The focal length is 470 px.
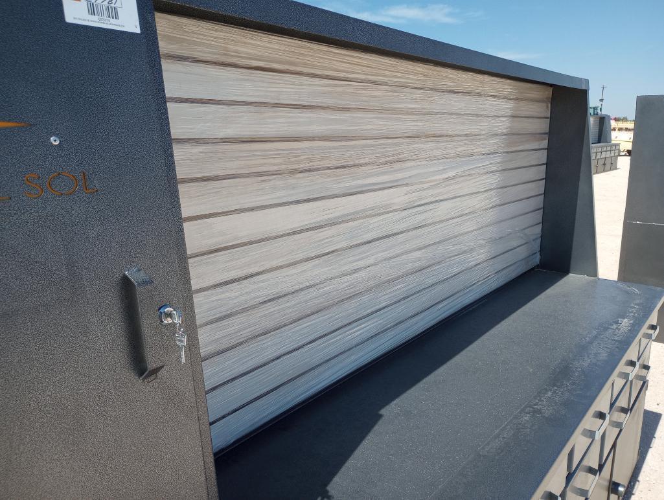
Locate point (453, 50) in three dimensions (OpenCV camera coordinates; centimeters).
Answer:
(60, -99, 232)

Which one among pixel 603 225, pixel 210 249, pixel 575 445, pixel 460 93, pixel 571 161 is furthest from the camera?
pixel 603 225

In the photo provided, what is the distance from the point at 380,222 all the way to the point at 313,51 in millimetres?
933

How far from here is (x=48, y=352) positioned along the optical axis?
3.02 feet

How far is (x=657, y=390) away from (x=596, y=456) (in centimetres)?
247

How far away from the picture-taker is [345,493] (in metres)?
1.66

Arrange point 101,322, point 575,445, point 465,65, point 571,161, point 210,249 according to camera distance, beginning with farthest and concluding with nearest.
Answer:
point 571,161 > point 465,65 > point 575,445 > point 210,249 > point 101,322

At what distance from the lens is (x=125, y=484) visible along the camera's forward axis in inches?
42.4

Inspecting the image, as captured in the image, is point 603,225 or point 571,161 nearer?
point 571,161

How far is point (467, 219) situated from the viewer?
323 cm

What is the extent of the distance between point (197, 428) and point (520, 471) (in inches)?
48.2

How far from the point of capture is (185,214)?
1.60m

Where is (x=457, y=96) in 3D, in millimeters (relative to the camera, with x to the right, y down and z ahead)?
(778, -952, 2879)

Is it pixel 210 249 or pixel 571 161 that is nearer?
pixel 210 249

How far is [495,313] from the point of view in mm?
3293

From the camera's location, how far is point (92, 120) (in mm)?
906

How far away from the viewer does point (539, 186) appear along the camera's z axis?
4.09 meters

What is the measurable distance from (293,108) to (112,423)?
135 centimetres

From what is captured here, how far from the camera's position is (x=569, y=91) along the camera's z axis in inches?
149

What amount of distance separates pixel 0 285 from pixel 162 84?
1.69 feet

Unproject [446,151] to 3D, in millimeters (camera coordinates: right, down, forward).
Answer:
(706, -607, 2879)

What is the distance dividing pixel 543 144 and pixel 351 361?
2.73 metres

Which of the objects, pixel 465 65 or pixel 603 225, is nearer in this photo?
pixel 465 65
